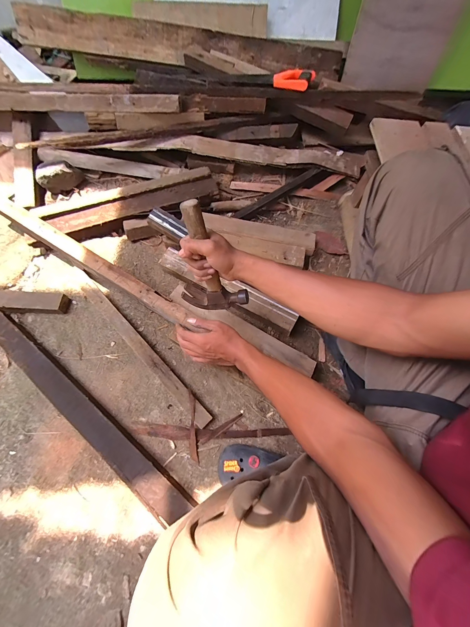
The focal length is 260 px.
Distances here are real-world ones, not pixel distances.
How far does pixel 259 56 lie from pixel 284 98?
19.9 centimetres

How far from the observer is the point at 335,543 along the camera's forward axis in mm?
180

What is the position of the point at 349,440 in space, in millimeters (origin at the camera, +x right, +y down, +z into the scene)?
(122, 135, 272)

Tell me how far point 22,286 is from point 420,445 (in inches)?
36.88

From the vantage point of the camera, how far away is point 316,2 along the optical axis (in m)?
0.812

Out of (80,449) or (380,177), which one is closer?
(380,177)

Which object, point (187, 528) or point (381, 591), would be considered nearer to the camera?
point (187, 528)

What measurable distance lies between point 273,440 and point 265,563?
452 mm

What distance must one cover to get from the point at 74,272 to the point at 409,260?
0.752m

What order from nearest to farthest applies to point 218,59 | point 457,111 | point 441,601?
point 441,601
point 457,111
point 218,59

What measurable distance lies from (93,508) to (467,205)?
0.786 metres

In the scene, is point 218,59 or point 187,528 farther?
point 218,59

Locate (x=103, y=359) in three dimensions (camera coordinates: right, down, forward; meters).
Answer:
(-0.318, 0.111, 0.617)

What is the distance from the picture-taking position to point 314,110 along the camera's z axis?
2.620 feet

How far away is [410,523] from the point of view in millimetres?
189

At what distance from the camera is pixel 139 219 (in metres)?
0.743

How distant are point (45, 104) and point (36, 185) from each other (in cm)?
23.0

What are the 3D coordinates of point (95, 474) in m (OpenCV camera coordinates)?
(-0.289, 0.333, 0.528)

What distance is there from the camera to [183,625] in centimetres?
12.2

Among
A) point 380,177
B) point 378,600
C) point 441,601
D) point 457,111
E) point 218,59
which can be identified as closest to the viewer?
point 441,601

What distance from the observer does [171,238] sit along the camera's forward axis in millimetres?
678

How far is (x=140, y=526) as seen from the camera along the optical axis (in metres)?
0.492

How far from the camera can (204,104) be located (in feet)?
2.582
